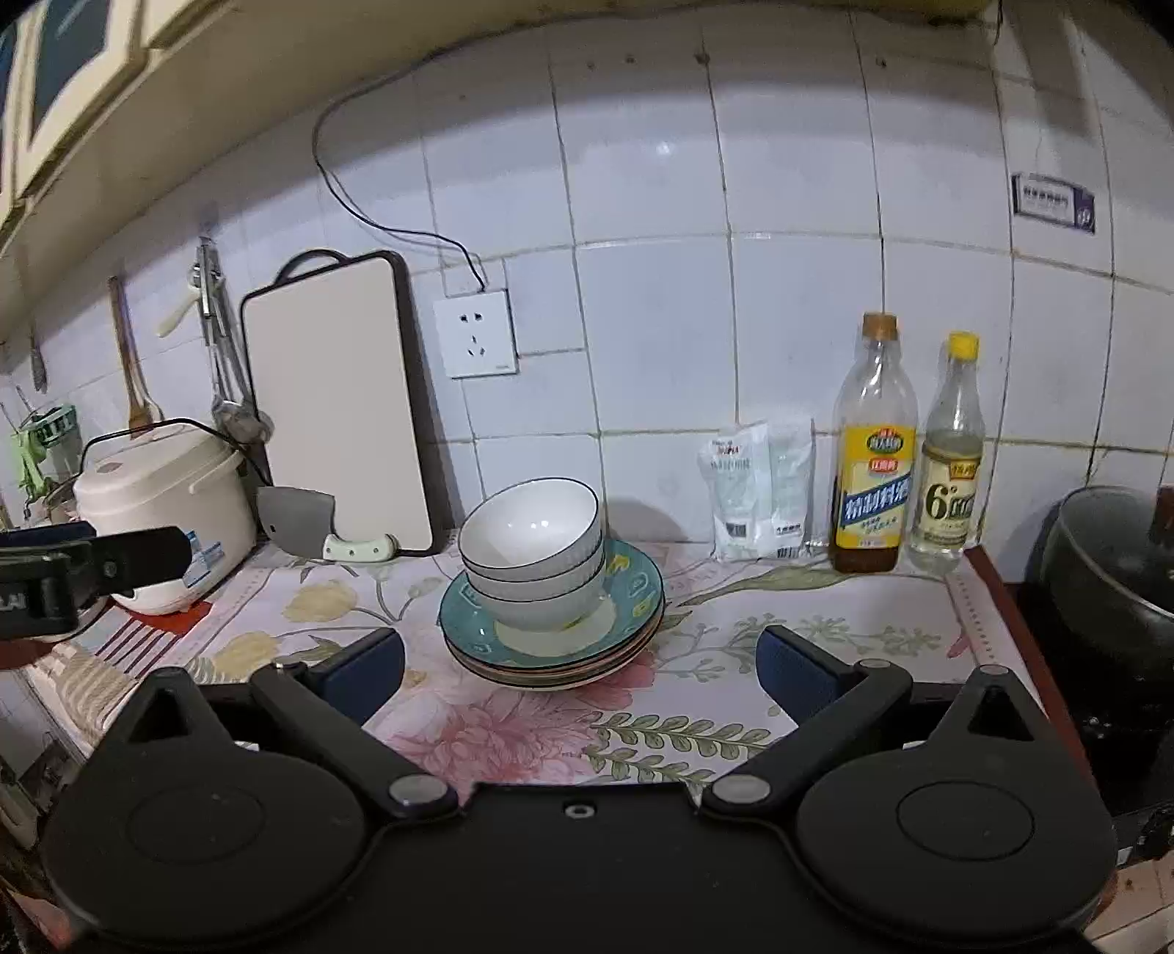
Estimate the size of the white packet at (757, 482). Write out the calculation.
Real size ≈ 13.6 cm
Edge pixels: (754, 424), (761, 558)
Apparent size = √((761 − 754)² + (558 − 424)²) = 134 px
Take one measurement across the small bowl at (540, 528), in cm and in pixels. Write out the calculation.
Real size ≈ 11.9 cm
Edge pixels: (460, 555), (601, 508)
Apparent size = √((601 − 460)² + (555 − 508)²) = 149 px
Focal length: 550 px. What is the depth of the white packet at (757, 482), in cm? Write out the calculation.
Depth = focal length × real size / apparent size = 550 × 13.6 / 134 = 55.8 cm
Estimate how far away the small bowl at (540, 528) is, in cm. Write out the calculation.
Depth = focal length × real size / apparent size = 550 × 11.9 / 149 = 43.9 cm
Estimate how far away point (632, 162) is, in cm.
44.2
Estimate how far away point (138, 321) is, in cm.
68.0
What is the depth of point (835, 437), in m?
0.521
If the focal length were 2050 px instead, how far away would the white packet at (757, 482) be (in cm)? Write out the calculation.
Depth = focal length × real size / apparent size = 2050 × 13.6 / 134 = 208.1 cm
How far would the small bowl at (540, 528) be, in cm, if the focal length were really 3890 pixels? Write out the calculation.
Depth = focal length × real size / apparent size = 3890 × 11.9 / 149 = 310.7 cm
